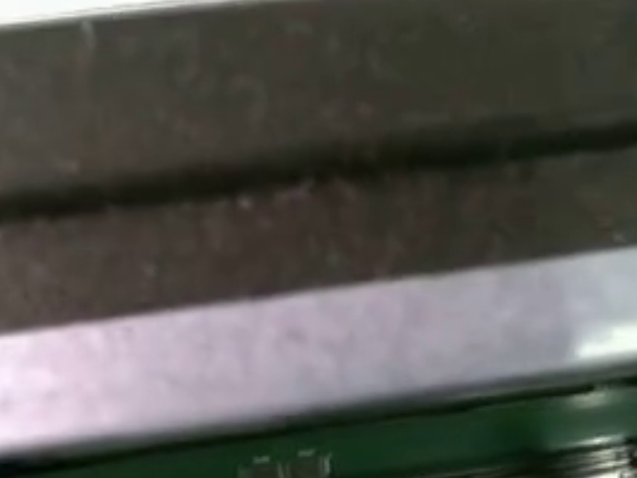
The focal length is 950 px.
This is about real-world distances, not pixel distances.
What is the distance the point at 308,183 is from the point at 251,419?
1.1 centimetres

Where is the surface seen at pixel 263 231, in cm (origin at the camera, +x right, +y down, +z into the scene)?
(-0.2, 0.0, 4.2)

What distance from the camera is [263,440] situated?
0.18m

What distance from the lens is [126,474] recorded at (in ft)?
0.60

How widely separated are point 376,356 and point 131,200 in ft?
0.04

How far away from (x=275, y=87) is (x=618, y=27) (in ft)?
0.05

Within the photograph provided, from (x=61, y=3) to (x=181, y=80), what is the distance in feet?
0.67

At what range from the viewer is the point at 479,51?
0.04 m

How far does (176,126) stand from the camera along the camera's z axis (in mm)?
42

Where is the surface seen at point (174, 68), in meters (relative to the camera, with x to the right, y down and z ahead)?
(-0.006, -0.007, 0.042)

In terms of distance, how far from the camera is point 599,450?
0.18 metres

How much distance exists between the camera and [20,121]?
41 mm

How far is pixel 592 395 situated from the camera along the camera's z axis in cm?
18.9

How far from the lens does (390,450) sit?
0.18 m

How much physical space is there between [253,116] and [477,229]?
0.01 meters

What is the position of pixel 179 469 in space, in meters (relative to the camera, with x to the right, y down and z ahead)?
(-0.027, 0.045, 0.183)

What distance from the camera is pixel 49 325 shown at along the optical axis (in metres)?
0.04
